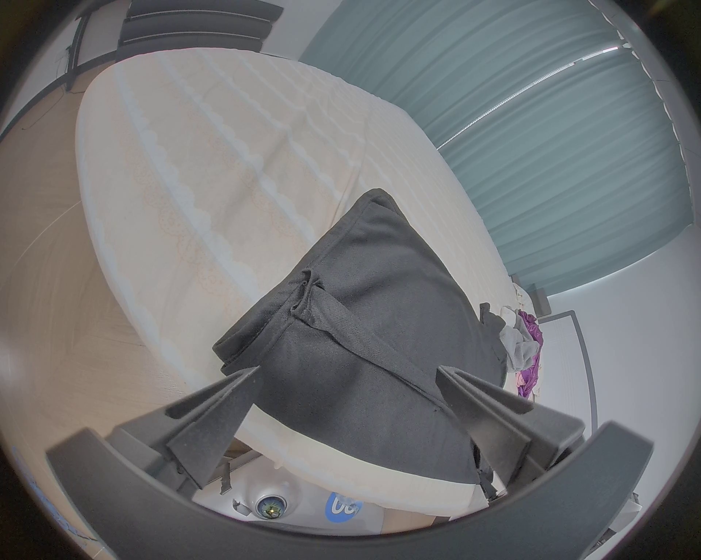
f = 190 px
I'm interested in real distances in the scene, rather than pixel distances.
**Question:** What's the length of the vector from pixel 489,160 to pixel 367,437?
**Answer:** Roughly 173.9 cm

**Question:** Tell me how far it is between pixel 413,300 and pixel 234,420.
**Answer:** Roughly 22.5 cm

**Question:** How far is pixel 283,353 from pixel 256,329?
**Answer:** Roughly 2.6 cm

